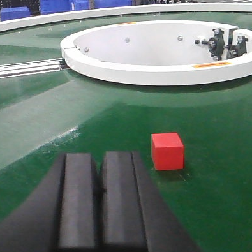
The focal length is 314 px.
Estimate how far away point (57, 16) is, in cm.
165.1
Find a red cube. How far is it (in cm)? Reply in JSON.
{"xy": [167, 150], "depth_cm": 39.4}
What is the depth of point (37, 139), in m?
0.500
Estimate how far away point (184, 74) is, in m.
0.651
